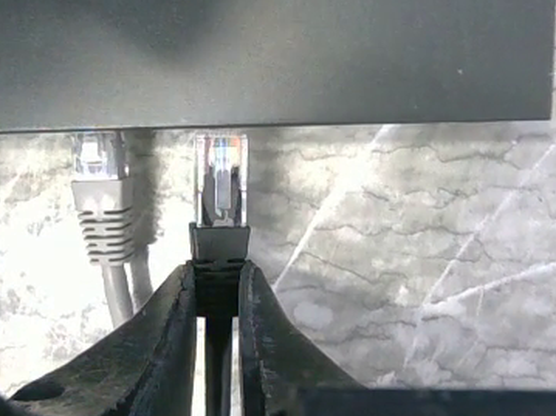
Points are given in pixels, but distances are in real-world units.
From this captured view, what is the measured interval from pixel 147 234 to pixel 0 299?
4.9cm

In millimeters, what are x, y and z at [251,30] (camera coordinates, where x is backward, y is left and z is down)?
(-126, 6, -37)

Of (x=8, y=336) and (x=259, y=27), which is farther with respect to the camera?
(x=8, y=336)

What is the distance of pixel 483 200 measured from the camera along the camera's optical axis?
0.154 meters

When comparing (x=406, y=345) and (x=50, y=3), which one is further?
(x=406, y=345)

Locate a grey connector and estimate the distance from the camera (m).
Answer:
(101, 192), 0.144 m

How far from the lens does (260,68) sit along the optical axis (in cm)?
12.7

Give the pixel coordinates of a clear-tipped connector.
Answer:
[223, 178]

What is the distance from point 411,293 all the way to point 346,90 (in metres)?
0.060

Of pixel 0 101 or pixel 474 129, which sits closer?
pixel 0 101

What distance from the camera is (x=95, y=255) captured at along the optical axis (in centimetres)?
15.1

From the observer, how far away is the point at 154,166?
0.525 feet

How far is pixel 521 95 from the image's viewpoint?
125 mm

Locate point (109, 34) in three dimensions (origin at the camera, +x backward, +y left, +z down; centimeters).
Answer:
(-12.8, 3.6, -3.7)

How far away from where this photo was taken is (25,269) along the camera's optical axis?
0.167 meters

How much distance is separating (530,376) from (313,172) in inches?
3.00

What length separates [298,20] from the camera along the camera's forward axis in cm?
12.5

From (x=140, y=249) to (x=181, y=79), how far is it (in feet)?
0.181

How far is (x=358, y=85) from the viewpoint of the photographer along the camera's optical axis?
0.126m
